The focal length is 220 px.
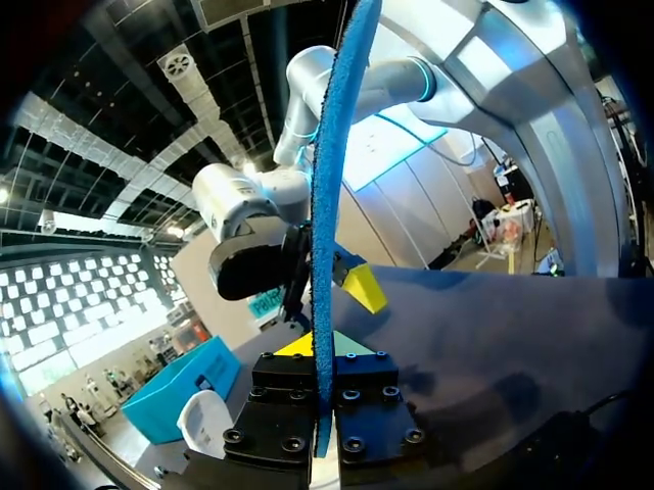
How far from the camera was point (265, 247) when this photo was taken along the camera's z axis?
205 mm

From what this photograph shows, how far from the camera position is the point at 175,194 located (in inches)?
185.49

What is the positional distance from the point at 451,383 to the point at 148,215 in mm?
7178

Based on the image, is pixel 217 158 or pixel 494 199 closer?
pixel 494 199

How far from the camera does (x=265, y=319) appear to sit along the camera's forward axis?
1717 millimetres

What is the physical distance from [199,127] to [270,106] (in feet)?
6.008

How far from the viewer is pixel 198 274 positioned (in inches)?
91.14

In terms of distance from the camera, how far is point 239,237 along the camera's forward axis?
0.206 m

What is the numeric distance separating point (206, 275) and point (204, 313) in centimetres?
50.8

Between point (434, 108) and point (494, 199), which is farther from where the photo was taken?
point (494, 199)

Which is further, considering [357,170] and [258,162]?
[258,162]

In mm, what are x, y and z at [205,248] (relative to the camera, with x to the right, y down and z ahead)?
(-1430, -19, 2306)

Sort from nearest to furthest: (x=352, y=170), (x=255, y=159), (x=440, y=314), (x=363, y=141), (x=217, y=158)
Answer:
(x=440, y=314)
(x=363, y=141)
(x=352, y=170)
(x=217, y=158)
(x=255, y=159)

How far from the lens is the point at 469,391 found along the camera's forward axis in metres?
0.150

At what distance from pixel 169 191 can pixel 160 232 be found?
163.7 cm

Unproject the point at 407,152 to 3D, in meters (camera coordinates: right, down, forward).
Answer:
(0.698, -0.836, 1.624)

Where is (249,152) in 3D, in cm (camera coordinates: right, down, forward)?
(-222.4, -286.9, 562.0)

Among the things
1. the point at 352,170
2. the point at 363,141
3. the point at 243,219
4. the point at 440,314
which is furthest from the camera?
the point at 352,170

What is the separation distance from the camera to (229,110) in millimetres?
3807

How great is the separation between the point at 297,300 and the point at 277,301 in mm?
1559

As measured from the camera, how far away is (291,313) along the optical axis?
0.248 meters

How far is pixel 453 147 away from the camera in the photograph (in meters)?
2.226

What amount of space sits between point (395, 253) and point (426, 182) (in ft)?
3.041
